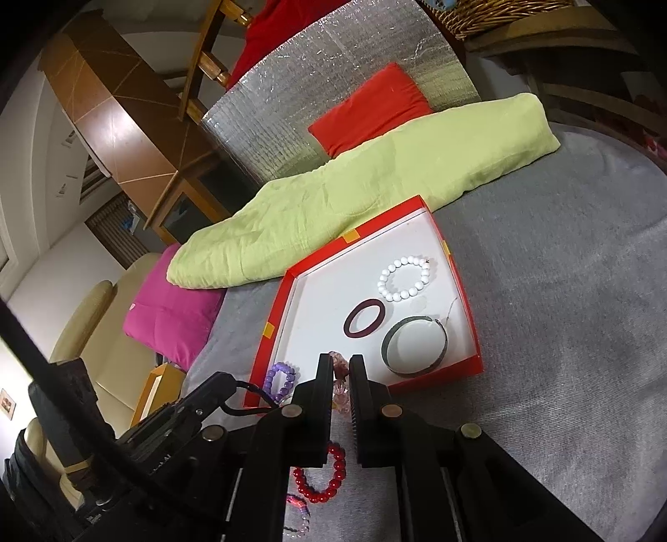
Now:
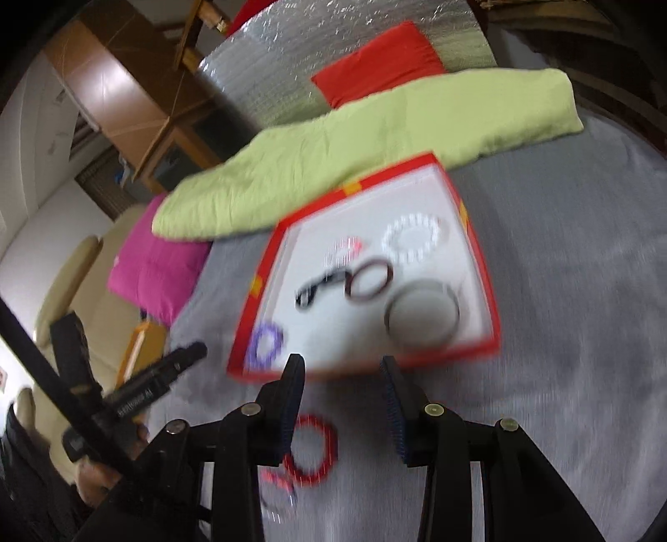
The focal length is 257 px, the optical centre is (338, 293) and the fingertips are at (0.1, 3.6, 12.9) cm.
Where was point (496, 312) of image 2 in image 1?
[478, 333]
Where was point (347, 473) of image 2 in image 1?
[354, 489]
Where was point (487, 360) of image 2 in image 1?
[473, 377]
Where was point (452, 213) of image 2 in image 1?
[439, 250]
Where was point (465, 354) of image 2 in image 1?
[451, 374]
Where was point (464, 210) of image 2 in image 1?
[446, 246]
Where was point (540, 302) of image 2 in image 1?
[520, 320]
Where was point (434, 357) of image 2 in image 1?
[424, 379]
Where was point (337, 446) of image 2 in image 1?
[345, 465]
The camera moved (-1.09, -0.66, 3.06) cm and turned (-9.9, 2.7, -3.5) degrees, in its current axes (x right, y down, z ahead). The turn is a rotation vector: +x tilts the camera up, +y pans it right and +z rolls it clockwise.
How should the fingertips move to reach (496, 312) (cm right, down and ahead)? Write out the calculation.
Match in image 1: (478, 333)
Lens distortion: too large to triangulate
Depth ≈ 13.9 cm
Right of the camera ≈ 10.0 cm
Down from the camera ≈ 1.2 cm
Offset = (right, down, depth) − fingertips = (10.0, 1.2, 13.9) − (0.1, 3.6, 12.9) = (9.9, -2.4, 1.0) cm
Between the fingers? no
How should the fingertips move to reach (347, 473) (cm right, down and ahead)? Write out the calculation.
Match in image 1: (354, 489)
Lens distortion: too large to triangulate
Depth ≈ 15.6 cm
Right of the camera ≈ 0.7 cm
Down from the camera ≈ 13.3 cm
Offset = (right, down, depth) − fingertips = (0.7, 13.3, 15.6) − (0.1, 3.6, 12.9) = (0.6, 9.7, 2.7) cm
Between the fingers? no
